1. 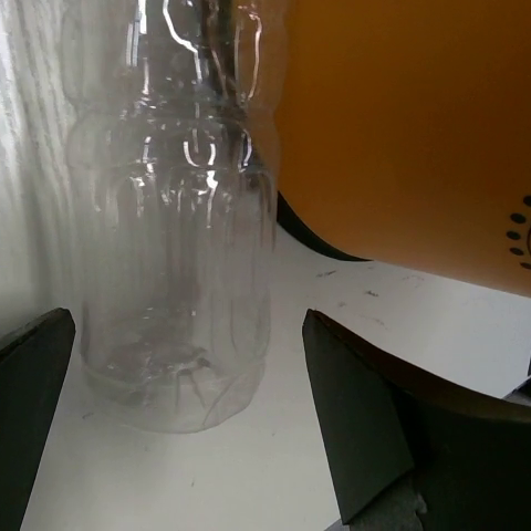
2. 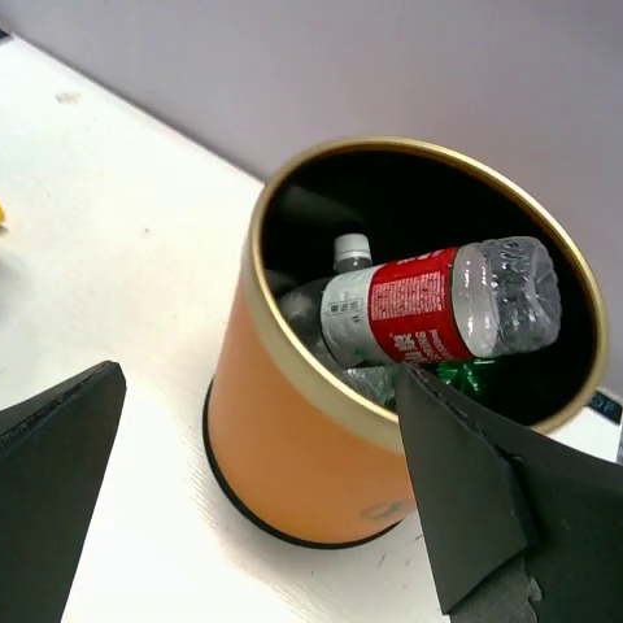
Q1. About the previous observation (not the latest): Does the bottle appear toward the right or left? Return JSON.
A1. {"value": "left"}

